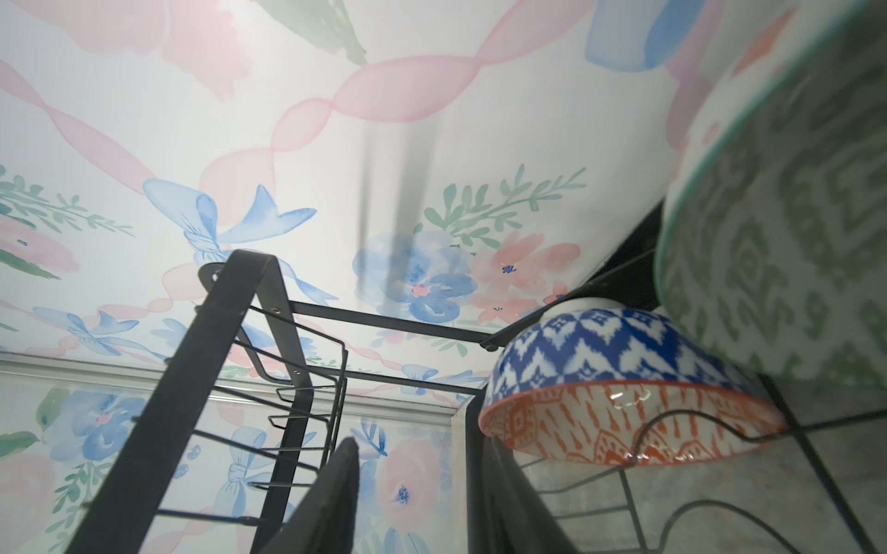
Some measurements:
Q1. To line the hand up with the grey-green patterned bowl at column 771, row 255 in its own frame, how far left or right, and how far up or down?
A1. right: 4.6 inches; up: 1.9 inches

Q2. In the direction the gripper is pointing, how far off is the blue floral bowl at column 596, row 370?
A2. 0.9 inches

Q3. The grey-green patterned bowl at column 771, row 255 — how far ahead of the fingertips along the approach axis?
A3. 1.2 inches

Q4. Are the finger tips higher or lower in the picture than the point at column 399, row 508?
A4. higher

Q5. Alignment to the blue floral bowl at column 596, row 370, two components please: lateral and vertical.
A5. right: 2.5 inches; up: 0.4 inches

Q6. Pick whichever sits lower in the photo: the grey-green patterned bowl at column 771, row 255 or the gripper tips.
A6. the gripper tips

